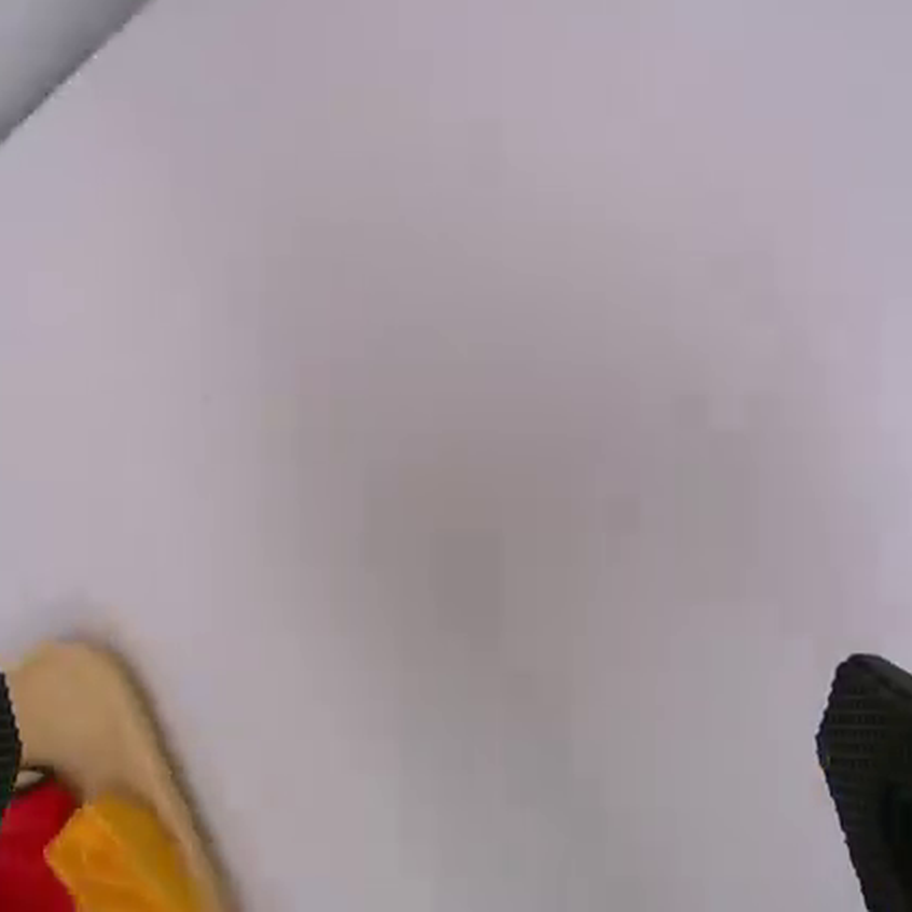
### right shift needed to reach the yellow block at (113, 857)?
no

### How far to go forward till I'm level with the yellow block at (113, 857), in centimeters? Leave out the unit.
12.9

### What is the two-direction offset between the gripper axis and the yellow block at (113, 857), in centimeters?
left 11.1, then down 20.9

